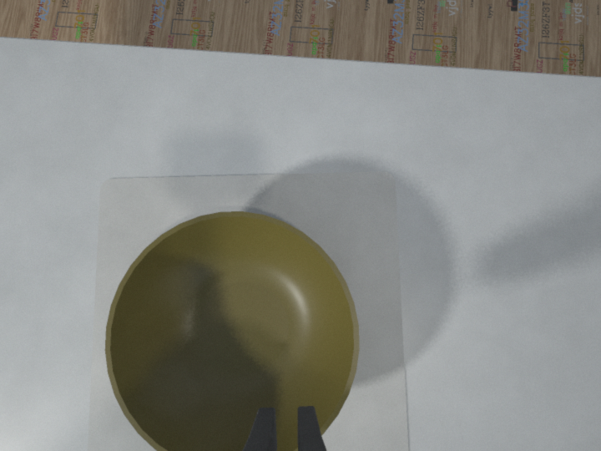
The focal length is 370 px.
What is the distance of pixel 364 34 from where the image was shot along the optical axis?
35.81 inches

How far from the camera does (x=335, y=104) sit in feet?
0.87

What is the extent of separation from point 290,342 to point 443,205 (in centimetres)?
13.7

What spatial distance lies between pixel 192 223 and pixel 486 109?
0.695ft

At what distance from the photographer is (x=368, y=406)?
0.783 feet

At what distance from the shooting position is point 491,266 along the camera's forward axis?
24.7cm

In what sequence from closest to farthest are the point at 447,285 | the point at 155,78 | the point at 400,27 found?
1. the point at 447,285
2. the point at 155,78
3. the point at 400,27

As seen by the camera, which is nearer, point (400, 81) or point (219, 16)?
point (400, 81)

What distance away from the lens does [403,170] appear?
0.842 ft

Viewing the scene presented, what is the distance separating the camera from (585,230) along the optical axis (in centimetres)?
24.8

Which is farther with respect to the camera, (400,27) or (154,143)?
(400,27)

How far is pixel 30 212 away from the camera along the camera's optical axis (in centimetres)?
26.3

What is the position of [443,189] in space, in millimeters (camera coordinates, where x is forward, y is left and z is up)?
(254, -97, 25)

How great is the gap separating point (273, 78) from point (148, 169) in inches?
4.34

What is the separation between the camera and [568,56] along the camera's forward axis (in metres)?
0.88

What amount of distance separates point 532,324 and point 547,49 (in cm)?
91.8

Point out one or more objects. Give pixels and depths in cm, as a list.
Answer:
- bowl [229,333]: 24.3 cm

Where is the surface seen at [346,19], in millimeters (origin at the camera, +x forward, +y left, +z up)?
(916, -114, 505)
